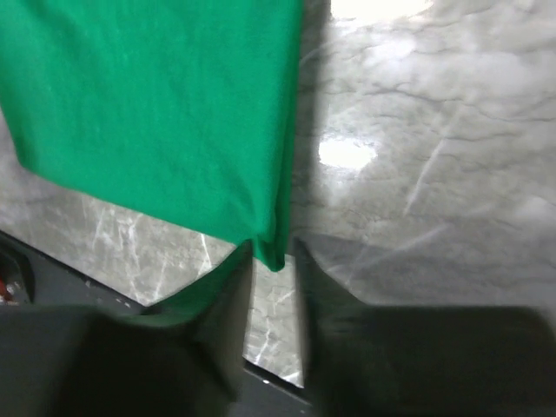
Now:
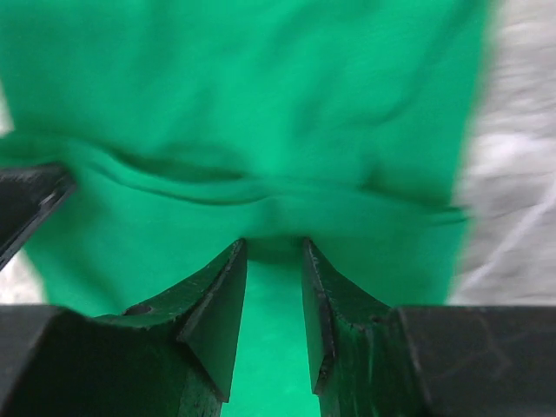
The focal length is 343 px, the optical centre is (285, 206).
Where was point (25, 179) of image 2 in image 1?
out of view
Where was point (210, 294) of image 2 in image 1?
on the gripper
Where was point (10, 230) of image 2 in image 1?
out of view
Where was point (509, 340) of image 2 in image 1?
on the gripper
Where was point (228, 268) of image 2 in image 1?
on the gripper
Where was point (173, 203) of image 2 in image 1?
out of view
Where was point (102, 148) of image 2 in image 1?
out of view
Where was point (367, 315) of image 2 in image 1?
on the gripper
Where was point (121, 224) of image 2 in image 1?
out of view
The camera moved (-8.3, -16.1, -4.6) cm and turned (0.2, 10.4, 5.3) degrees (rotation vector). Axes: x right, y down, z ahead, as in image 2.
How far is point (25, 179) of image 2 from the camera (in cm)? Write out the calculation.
Same point in image 1: out of view, so can't triangulate
Depth by eye: about 15.0 cm
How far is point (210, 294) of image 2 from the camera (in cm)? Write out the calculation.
Same point in image 1: it moves with the camera, so can't triangulate
Depth by eye: about 8.8 cm
